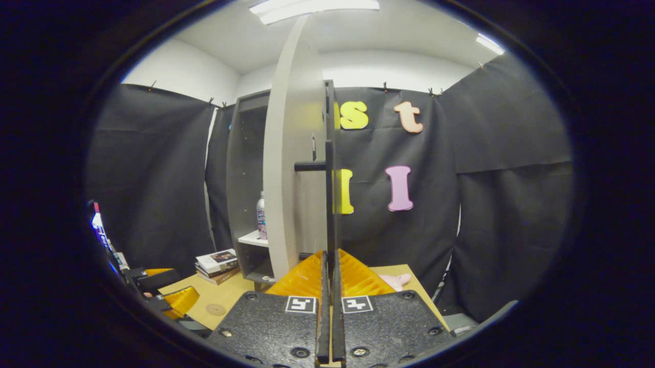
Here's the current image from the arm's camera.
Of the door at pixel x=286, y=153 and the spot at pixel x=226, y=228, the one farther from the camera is the spot at pixel x=226, y=228.
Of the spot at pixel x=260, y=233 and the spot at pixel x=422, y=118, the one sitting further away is the spot at pixel x=422, y=118.
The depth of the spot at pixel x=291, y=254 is 11.3 cm.
